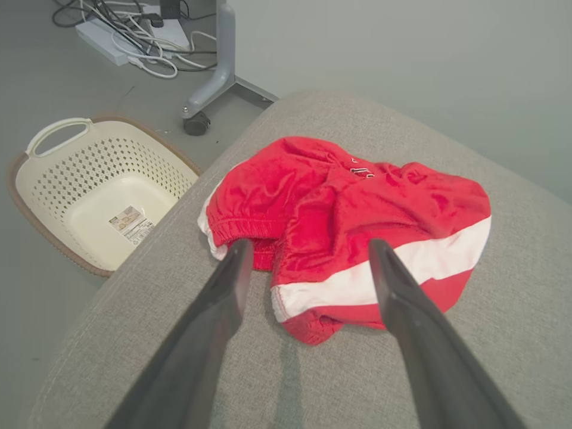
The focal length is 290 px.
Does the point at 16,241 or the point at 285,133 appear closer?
the point at 285,133

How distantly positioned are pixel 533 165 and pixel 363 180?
591mm

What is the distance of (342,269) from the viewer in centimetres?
20.8

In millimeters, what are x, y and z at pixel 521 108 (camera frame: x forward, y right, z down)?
(516, 451, -205)

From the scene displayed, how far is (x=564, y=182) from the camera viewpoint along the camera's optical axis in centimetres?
57.7

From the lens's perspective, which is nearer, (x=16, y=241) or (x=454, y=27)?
(x=454, y=27)

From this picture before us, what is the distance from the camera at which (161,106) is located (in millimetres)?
845

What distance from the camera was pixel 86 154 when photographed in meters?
0.60

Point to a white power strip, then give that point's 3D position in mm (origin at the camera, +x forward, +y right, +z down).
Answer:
(102, 40), at (934, -567, -539)

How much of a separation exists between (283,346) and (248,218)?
96mm

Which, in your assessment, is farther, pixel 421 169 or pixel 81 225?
pixel 81 225

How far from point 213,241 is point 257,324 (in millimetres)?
70

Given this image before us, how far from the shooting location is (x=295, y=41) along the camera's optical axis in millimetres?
639

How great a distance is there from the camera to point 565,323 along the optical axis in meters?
0.24

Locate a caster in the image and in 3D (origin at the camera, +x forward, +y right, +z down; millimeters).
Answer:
(196, 124), at (778, -226, -230)

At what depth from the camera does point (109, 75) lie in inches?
34.65

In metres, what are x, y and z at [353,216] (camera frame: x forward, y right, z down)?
(0.209, 0.048, 0.002)

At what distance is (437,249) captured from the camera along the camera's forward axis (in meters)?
0.24

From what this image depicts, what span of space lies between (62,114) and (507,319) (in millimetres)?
993
